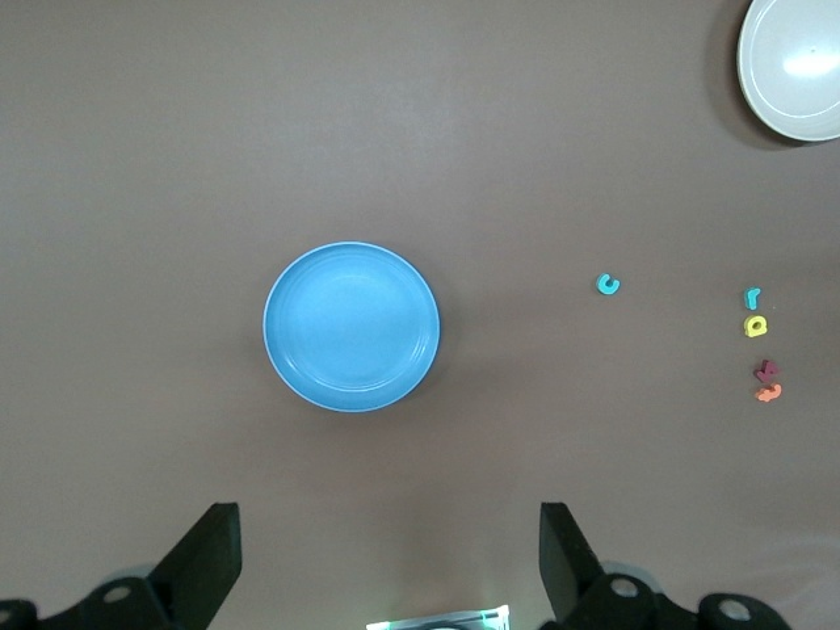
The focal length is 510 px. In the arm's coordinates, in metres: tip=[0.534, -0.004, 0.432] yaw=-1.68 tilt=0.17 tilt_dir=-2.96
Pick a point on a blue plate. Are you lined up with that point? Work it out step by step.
Blue plate: at (351, 322)
Where the gripper would land: (395, 281)
Error right in the picture ≈ -0.053 m
Error up in the picture ≈ -0.046 m
Picture right, in the arm's axes = (cos(yaw), sin(yaw)) = (cos(-1.68), sin(-1.68)) = (-0.109, -0.994)
Picture up, in the arm's axes = (-sin(yaw), cos(yaw)) = (0.994, -0.109)
Move = error right × picture right + error up × picture up = -0.053 × (-0.109, -0.994) + (-0.046) × (0.994, -0.109) = (-0.040, 0.058) m
Goal = tip + move = (0.534, -0.004) + (-0.040, 0.058) = (0.494, 0.054) m
Length of the move = √((-0.040)² + 0.058²) = 0.070 m
Lined up (within 0.02 m)? 0.070 ≥ 0.02, so no
